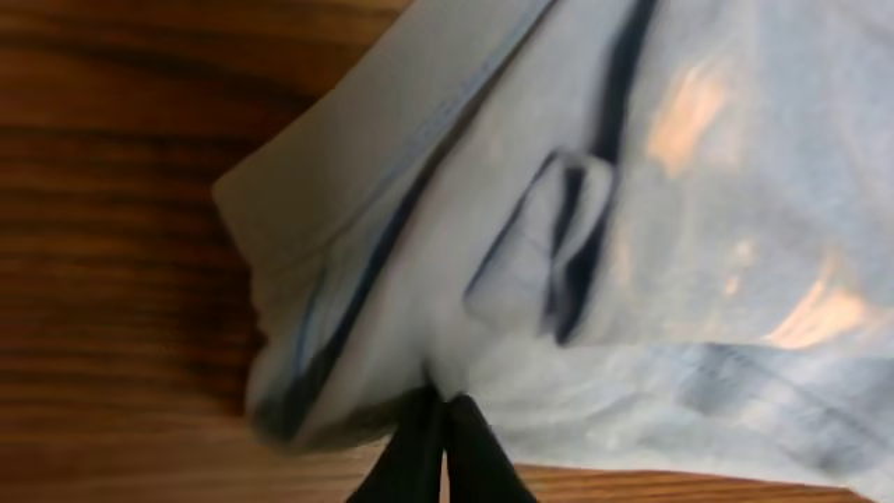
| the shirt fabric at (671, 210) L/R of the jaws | right |
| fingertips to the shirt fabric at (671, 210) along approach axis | 22 millimeters |
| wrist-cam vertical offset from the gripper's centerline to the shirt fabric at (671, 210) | 37 millimeters up |
